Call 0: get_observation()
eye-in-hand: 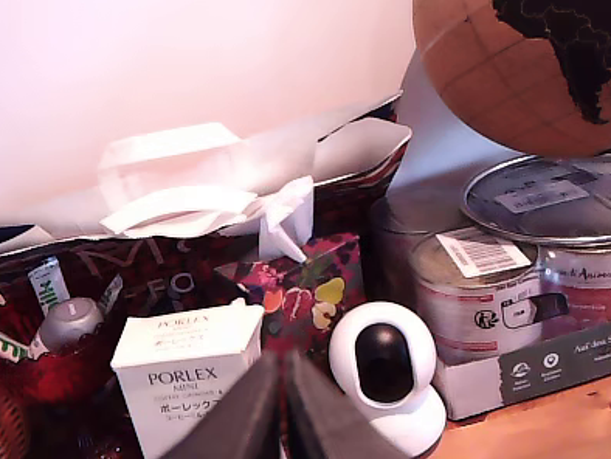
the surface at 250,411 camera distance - 10.5 cm
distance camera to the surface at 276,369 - 12.2 cm
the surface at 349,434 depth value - 9.7 cm
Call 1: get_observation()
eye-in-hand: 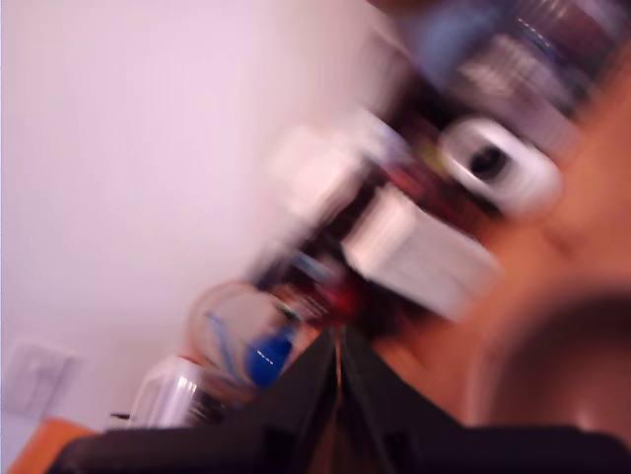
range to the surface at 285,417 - 8.2 cm
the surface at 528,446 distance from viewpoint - 5.4 cm
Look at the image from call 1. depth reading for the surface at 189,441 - 5.6 cm
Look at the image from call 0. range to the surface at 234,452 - 9.3 cm
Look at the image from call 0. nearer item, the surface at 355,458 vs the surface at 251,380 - The surface at 355,458
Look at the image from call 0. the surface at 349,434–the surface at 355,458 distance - 0.6 cm
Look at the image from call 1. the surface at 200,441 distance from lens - 5.6 cm
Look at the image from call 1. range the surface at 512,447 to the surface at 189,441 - 3.9 cm
